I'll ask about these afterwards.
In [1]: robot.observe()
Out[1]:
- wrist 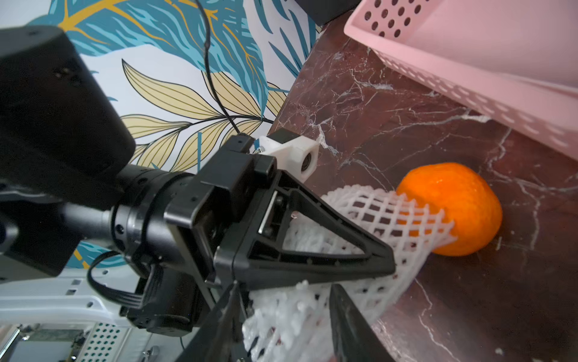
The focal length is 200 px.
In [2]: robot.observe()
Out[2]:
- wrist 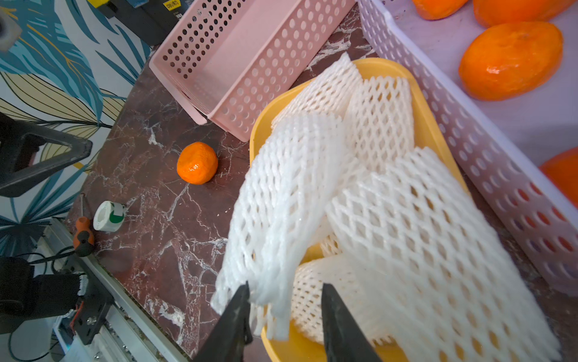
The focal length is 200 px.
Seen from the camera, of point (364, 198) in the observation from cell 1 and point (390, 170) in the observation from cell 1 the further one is point (390, 170) in the observation from cell 1.
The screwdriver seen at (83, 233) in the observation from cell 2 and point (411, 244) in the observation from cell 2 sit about 57.0 cm from each other.
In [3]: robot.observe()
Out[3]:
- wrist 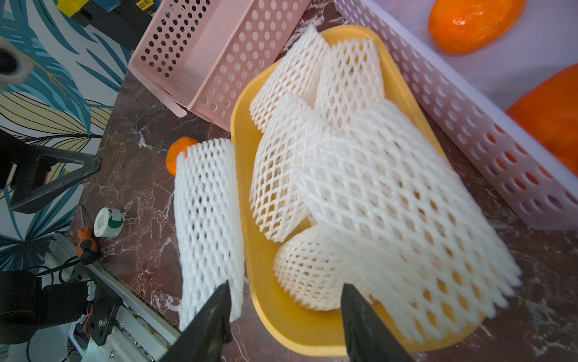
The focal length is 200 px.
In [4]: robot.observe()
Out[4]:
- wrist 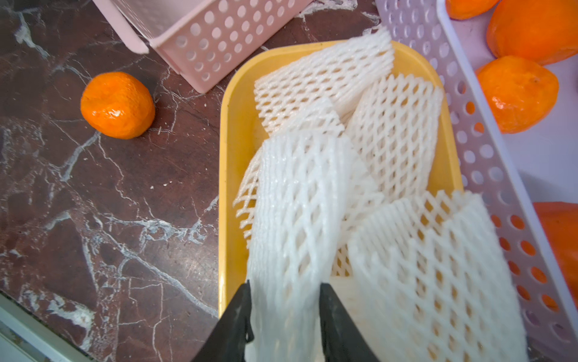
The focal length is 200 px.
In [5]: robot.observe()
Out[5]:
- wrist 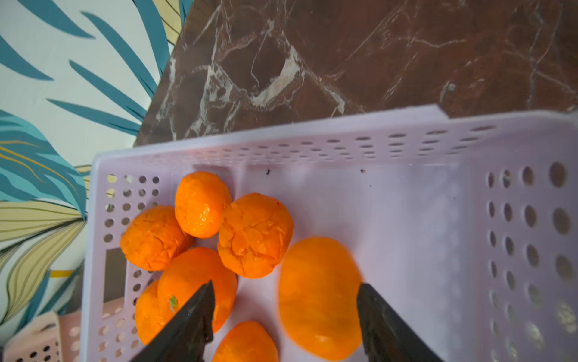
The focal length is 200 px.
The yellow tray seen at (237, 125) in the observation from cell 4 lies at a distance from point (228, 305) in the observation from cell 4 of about 12.6 cm.
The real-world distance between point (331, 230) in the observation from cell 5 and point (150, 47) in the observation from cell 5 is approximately 35.4 cm.
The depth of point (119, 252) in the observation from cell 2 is 38.0 cm.
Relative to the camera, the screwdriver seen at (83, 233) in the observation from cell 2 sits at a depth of 41.2 cm.
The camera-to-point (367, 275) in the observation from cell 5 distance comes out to 15.7 cm.
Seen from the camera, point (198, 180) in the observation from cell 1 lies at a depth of 9.4 cm.
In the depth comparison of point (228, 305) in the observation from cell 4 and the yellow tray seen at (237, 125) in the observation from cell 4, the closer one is point (228, 305) in the observation from cell 4.
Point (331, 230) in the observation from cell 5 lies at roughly 17.2 cm from the camera.
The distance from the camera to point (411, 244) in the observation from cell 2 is 9.9 cm.
